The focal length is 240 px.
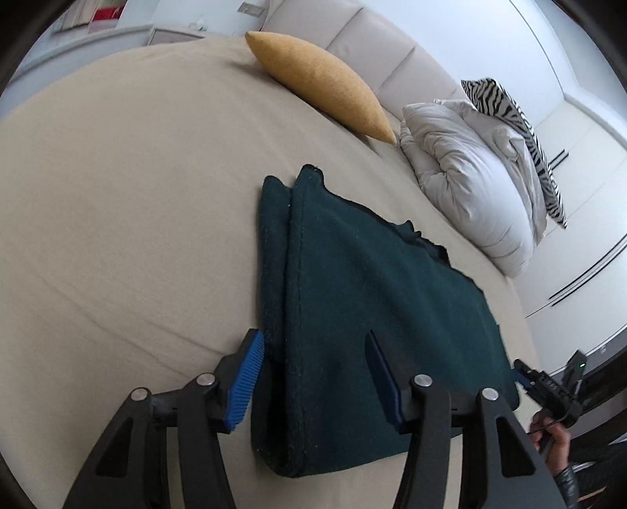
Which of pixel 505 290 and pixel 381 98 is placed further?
pixel 381 98

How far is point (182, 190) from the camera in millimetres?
146

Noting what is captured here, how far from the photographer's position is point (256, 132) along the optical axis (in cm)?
24.5

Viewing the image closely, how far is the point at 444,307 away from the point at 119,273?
0.313 m

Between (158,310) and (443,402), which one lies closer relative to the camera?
(443,402)

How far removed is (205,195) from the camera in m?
0.156

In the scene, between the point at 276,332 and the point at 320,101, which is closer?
the point at 276,332

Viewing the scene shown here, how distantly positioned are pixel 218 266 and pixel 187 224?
1.39 inches

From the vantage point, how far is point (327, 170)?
286 millimetres

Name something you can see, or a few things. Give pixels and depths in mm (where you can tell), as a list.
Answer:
- white folded duvet [471,176]: 452 mm
- dark green knitted garment [376,297]: 189 mm
- padded headboard [372,51]
- zebra-striped pillow [493,100]
- yellow cushion [325,82]: 392 mm
- beige bed [118,196]: 112 mm

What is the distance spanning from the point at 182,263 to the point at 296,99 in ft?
1.493

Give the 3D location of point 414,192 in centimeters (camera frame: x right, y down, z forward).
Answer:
(22.4, -17.6, 48.9)

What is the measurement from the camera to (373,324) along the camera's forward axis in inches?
6.77

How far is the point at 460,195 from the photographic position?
48.1cm

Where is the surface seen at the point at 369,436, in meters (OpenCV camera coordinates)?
(0.034, 0.103, 0.119)

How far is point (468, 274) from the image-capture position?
42.1cm

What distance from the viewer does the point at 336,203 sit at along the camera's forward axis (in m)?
0.234

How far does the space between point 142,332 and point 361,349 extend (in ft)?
0.433
